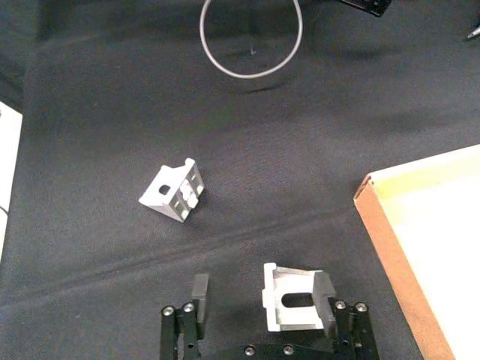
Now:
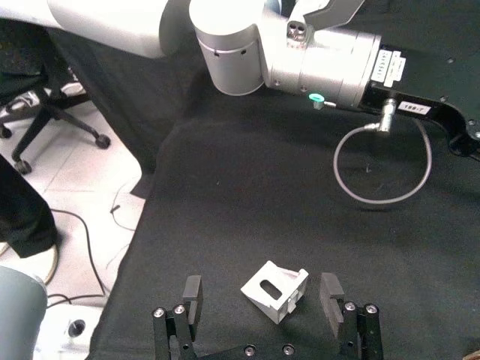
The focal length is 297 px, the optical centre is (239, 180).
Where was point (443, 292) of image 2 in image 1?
[334, 147]
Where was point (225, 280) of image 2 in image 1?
[123, 199]
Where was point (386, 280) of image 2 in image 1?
[282, 152]
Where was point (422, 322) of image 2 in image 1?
[318, 179]
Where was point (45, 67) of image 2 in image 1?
out of view
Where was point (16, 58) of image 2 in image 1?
out of view
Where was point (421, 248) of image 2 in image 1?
[311, 114]
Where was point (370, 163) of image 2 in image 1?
[255, 45]
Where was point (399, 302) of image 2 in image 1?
[296, 168]
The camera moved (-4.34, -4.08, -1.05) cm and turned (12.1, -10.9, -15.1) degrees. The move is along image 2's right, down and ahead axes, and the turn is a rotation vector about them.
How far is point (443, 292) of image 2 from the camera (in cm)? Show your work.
Same point in image 1: (334, 147)
Lens distortion: small
Without the rotation = (334, 147) rotated by (-12.1, 10.9, 15.1) degrees = (399, 246)
Parallax in y = 246 − 292 = -46 px
Pixels from centre = 246 − 180 = 66 px
Depth = (focal length × move down − pixels from centre × move ahead) / parallax = (297 × (-4.08) − 66 × (-1.05)) / (-46) = (-1211.76 − (-69.3)) / (-46) = -1142.46 / (-46) = 24.8 cm
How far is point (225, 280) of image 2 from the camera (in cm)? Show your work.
Same point in image 1: (123, 199)
Lens distortion: small
Without the rotation = (123, 199) rotated by (-12.1, 10.9, 15.1) degrees = (173, 237)
Parallax in x = 173 − 225 = -52 px
Pixels from centre = 173 − 239 = -66 px
Depth = (focal length × move right − pixels from centre × move ahead) / parallax = (297 × (-4.34) − (-66) × (-1.05)) / (-52) = (-1288.98 − 69.3) / (-52) = -1358.28 / (-52) = 26.1 cm
